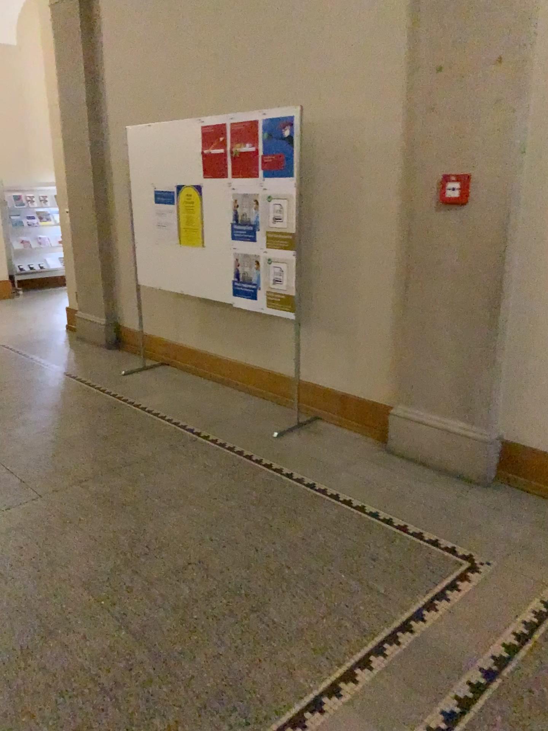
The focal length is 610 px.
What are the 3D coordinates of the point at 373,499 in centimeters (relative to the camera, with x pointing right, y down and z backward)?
(50, 71, -301)

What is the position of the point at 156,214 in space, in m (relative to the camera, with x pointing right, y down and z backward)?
(-0.88, -1.09, -4.59)

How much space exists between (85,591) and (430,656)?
1293mm

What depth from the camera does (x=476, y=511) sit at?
9.48 ft

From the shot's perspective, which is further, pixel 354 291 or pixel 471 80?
pixel 354 291

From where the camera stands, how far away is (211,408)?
423 cm

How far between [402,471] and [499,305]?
1.02 metres

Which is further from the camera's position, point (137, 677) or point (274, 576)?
point (274, 576)

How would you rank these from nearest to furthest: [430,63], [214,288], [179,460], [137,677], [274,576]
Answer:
[137,677], [274,576], [430,63], [179,460], [214,288]

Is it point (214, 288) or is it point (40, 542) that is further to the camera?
point (214, 288)

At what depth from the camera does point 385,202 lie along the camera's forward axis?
340cm

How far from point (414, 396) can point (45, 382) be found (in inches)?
115

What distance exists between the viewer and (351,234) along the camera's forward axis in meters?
3.67

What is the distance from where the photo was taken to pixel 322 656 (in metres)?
2.01

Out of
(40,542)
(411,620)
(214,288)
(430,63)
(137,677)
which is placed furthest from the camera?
(214,288)

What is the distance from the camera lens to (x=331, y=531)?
2750 millimetres

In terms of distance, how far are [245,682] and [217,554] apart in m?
0.70

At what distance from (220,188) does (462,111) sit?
1.70 m

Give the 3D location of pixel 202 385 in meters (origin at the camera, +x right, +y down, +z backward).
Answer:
(-0.55, 0.22, -4.72)

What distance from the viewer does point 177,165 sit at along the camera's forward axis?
14.2 feet

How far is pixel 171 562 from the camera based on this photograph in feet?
8.23

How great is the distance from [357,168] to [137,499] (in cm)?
221

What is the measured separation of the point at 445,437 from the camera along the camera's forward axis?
3254 mm
